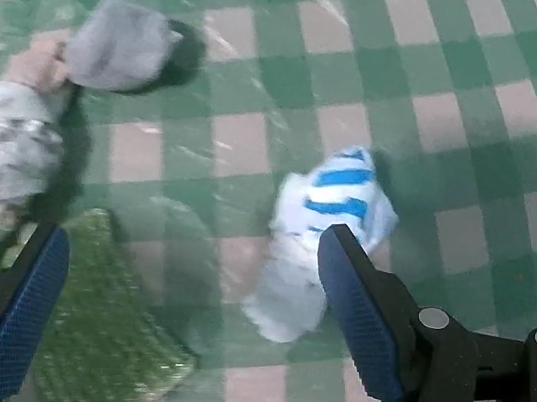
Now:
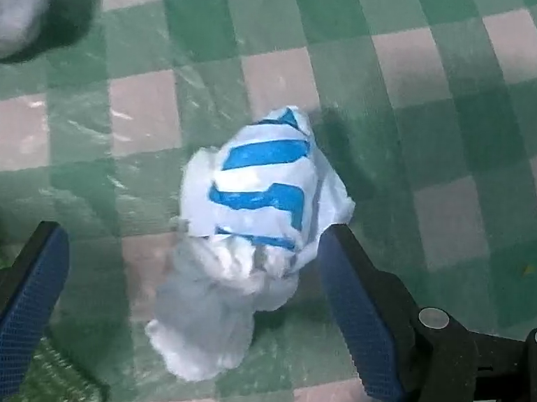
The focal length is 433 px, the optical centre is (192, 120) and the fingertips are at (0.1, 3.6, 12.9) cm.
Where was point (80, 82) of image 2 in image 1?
[189, 116]
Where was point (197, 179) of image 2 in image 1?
[293, 192]
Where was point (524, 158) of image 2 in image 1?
[520, 194]
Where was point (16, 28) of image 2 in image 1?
[147, 68]
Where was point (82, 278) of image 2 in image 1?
[185, 269]
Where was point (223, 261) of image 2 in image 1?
[311, 252]
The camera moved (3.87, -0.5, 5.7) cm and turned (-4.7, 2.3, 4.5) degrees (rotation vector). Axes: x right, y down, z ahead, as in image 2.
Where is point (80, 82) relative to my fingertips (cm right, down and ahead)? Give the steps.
Match in image 1: (189, 116)
Lens distortion: small
Without the rotation = (189, 116) rotated by (4.7, -2.3, -4.5) degrees = (170, 81)
Shift in x = 170 - 80 = 90 px
Pixels from centre = 170 - 192 = -22 px
Depth = (focal length * move right - pixels from centre * move ahead) / shift = (433 * 3.87 - (-22) * 5.7) / 90 = (1675.71 - (-125.4)) / 90 = 1801.11 / 90 = 20.0 cm
Right of the camera: about -5.3 cm
Down from the camera: about -1.9 cm
Offset = (right, down, depth) - fingertips = (-5.3, -1.9, 20.0) - (0.1, 3.6, 12.9) = (-5.4, -5.5, 7.1) cm
Between the fingers? no
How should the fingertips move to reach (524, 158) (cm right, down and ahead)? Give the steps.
Match in image 1: (520, 194)
Lens distortion: too large to triangulate
Estimated depth: about 14.7 cm
Right of the camera: about 14.5 cm
Down from the camera: about 1.7 cm
Offset = (right, down, depth) - fingertips = (14.5, 1.7, 14.7) - (0.1, 3.6, 12.9) = (14.4, -1.9, 1.8) cm
Between the fingers? no
